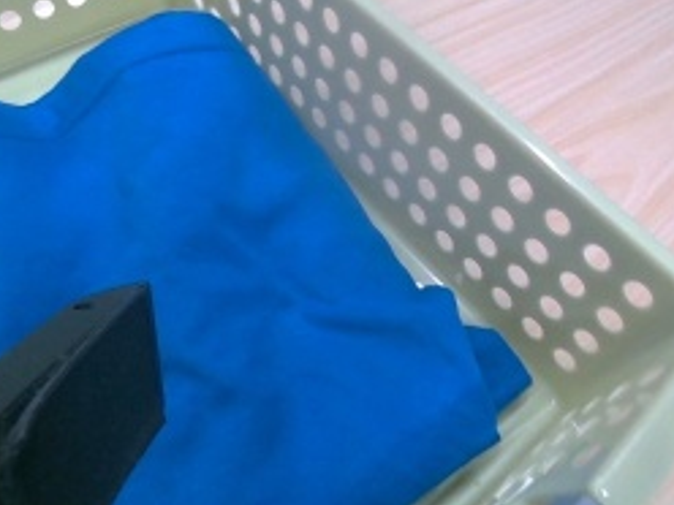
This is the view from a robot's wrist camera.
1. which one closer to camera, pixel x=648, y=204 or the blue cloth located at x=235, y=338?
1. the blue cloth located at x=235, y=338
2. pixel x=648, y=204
1
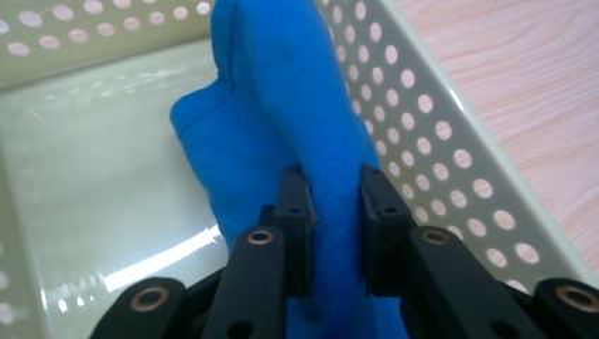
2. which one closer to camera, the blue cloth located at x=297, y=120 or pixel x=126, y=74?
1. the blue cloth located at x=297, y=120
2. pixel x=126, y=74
1
